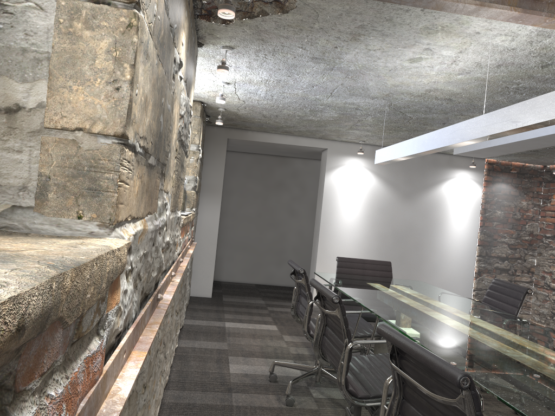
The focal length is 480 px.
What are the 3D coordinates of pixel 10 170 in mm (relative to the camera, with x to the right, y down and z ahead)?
(-538, -76, 968)

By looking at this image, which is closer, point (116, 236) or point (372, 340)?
point (116, 236)

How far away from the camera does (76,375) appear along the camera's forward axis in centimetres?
69

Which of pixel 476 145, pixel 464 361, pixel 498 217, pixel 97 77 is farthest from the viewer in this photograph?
pixel 498 217

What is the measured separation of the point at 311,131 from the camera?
572 cm

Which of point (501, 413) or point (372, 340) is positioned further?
point (501, 413)

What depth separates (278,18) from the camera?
97.1 inches

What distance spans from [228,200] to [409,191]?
271 cm

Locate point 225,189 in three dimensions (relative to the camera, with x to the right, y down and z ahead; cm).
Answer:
(-80, -29, 739)

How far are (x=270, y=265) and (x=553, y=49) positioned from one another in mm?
5497

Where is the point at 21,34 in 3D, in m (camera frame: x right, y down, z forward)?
(-0.51, -0.35, 0.97)

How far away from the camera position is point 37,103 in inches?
38.3

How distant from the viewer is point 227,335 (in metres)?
4.35

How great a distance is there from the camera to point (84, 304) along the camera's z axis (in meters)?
0.69

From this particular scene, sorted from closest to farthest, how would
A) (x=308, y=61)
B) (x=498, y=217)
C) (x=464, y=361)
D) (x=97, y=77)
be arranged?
(x=97, y=77), (x=464, y=361), (x=308, y=61), (x=498, y=217)

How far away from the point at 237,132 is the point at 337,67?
9.89ft

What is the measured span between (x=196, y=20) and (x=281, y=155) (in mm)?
4904

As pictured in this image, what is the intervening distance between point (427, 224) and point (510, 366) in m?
4.87

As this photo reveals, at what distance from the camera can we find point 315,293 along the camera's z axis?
6.20 metres

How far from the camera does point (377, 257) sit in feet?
20.7

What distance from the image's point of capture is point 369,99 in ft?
12.9

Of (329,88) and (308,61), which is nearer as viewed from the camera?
(308,61)

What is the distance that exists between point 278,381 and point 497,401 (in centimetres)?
154
